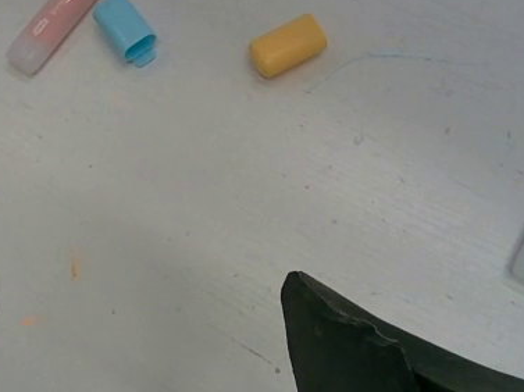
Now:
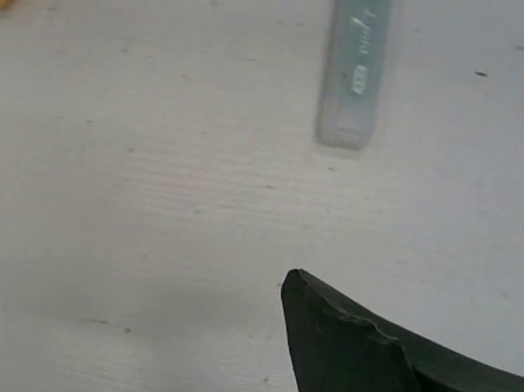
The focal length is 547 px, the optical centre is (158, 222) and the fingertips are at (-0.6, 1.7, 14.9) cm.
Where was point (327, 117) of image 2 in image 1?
out of view
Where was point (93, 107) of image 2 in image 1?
[314, 177]
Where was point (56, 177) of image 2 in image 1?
[263, 220]
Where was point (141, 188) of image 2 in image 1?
[331, 255]
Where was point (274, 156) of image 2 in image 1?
[462, 273]
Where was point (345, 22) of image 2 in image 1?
out of view
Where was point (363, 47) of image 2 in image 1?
out of view
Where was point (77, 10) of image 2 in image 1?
[328, 99]
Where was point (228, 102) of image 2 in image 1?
[434, 212]
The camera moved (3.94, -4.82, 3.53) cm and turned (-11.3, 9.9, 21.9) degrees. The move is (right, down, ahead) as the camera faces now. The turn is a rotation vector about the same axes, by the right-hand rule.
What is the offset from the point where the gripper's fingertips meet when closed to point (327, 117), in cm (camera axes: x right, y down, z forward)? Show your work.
Match in image 1: out of view, so can't triangulate
Depth by eye ≈ 24.8 cm
Right of the camera = (x - centre x) · depth / focal length = (327 - 158) · 24.8 / 547 = 7.7 cm
Down from the camera = (y - centre y) · depth / focal length = (117 - 222) · 24.8 / 547 = -4.8 cm
Offset = (right, down, depth) - fingertips = (7.7, -4.8, 24.8) - (-0.6, 1.7, 14.9) = (8.3, -6.5, 9.9) cm
Between the fingers? no
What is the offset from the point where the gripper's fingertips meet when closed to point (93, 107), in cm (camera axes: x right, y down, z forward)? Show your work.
Match in image 1: (314, 177)
Lens distortion: small
Without the rotation = (314, 177) rotated by (11.3, -9.9, -21.9) degrees = (173, 32)
Disparity in x = 173 - 93 = 80 px
Pixels from centre = 173 - 158 = 15 px
Depth = (focal length · move right - pixels from centre · move ahead) / disparity = (547 · 3.94 - 15 · 3.53) / 80 = (2155.18 - 52.95) / 80 = 2102.23 / 80 = 26.3 cm
Right of the camera = (x - centre x) · depth / focal length = (93 - 158) · 26.3 / 547 = -3.1 cm
Down from the camera = (y - centre y) · depth / focal length = (107 - 222) · 26.3 / 547 = -5.5 cm
Offset = (right, down, depth) - fingertips = (-3.1, -5.5, 26.3) - (-0.6, 1.7, 14.9) = (-2.5, -7.2, 11.4) cm
Between the fingers? no
